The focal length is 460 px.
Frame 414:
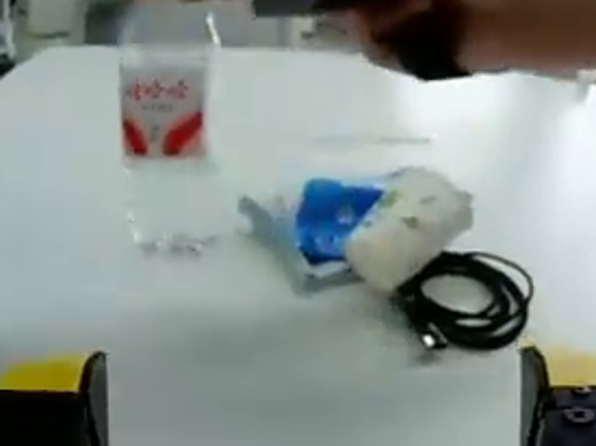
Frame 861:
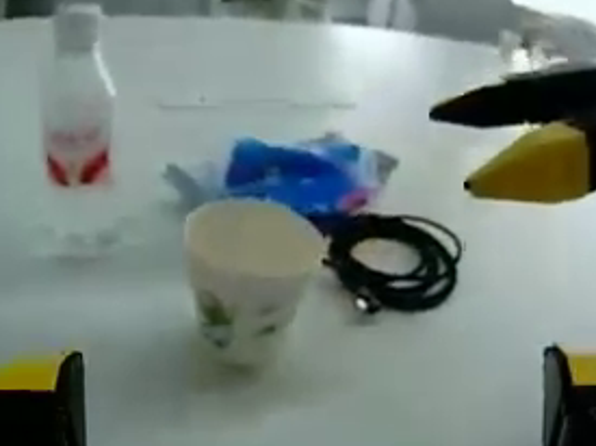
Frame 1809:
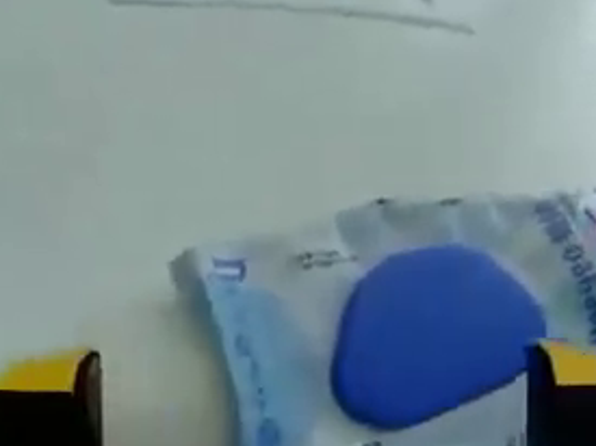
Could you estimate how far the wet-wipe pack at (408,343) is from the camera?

18.3 centimeters

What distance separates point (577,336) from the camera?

20.3 centimeters

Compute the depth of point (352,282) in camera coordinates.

19.2 centimeters

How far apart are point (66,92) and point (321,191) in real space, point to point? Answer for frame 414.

56.0 centimeters

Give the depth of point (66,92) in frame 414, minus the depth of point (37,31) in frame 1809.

45.3 centimeters

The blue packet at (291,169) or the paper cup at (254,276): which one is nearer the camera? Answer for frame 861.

The paper cup

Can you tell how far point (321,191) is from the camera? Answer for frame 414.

37.8 centimeters

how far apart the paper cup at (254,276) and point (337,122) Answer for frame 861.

42.9 centimeters

